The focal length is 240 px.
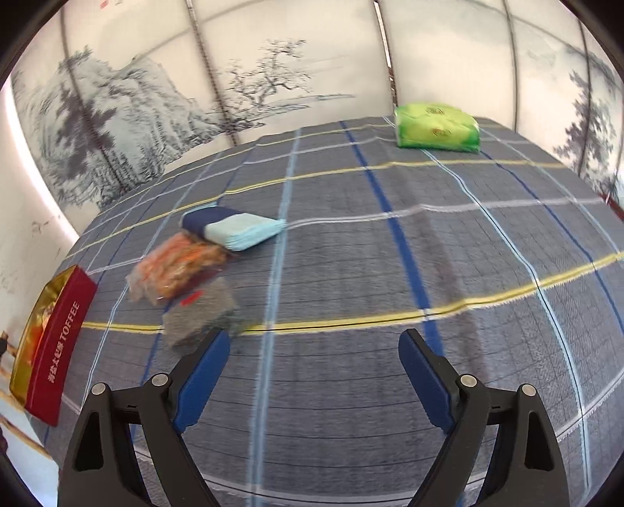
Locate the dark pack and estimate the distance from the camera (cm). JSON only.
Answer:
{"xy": [201, 312], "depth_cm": 14.8}

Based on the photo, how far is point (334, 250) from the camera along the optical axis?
20.0 cm

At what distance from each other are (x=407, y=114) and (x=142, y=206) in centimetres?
55.1

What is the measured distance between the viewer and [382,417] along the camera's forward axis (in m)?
0.105

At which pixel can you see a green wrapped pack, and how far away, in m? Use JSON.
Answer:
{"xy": [437, 127], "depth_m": 0.281}

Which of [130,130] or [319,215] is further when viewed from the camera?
[130,130]

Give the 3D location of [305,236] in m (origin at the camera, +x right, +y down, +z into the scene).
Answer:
(-0.006, -0.025, 0.221)

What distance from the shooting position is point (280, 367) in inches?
5.47

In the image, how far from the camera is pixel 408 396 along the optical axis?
11.0 centimetres

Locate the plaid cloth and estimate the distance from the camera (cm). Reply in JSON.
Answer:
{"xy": [390, 254], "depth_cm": 18.4}

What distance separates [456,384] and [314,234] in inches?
6.99

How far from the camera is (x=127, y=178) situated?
2.177 feet

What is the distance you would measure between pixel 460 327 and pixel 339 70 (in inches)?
26.70

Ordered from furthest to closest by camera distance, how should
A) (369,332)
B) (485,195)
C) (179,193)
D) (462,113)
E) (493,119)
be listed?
1. (493,119)
2. (179,193)
3. (462,113)
4. (485,195)
5. (369,332)

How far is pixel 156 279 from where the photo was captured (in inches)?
7.47

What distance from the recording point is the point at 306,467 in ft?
0.305

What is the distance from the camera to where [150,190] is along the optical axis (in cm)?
50.9

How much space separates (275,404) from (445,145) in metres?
0.385

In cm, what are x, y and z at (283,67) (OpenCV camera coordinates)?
(-7.9, -54.0, 49.2)

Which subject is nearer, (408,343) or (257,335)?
(408,343)

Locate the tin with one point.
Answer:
[59,339]
